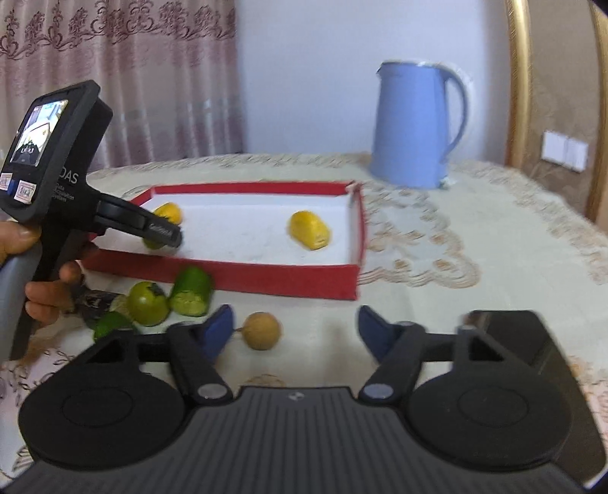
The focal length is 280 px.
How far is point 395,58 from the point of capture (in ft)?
2.95

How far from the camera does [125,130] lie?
0.97 meters

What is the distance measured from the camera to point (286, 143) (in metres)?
1.34

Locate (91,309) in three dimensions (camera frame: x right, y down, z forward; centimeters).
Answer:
(-15.9, 5.3, 17.4)

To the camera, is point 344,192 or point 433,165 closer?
point 344,192

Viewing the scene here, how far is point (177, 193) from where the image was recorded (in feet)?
1.35

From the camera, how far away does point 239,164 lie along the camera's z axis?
24.69 inches

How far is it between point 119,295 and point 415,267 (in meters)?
0.27

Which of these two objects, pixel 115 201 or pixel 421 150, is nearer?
pixel 115 201

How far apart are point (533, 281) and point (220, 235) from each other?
0.36 meters

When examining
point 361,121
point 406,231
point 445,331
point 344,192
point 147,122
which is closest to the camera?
point 445,331

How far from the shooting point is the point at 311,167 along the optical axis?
58.8cm

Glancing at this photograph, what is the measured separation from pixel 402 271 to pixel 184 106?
4.146 ft

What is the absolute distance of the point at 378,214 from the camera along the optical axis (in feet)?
1.21

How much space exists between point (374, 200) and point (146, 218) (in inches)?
12.89

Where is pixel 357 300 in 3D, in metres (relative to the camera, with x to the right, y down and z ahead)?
(0.050, 0.049, 0.225)

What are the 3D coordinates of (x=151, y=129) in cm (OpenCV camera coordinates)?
(-59.9, -46.4, 101.1)

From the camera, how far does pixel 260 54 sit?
3.837 feet

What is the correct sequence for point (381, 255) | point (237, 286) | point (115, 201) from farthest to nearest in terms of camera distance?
point (381, 255) → point (237, 286) → point (115, 201)

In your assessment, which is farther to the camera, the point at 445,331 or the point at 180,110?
the point at 180,110

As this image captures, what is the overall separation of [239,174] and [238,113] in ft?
3.26

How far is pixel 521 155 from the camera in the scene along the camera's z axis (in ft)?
2.16

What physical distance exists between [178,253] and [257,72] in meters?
1.26
